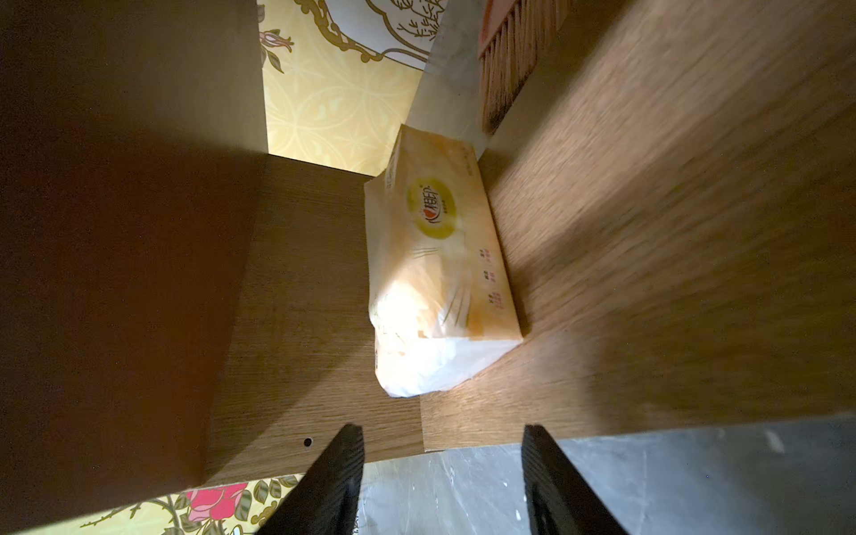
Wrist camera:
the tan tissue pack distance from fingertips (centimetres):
5
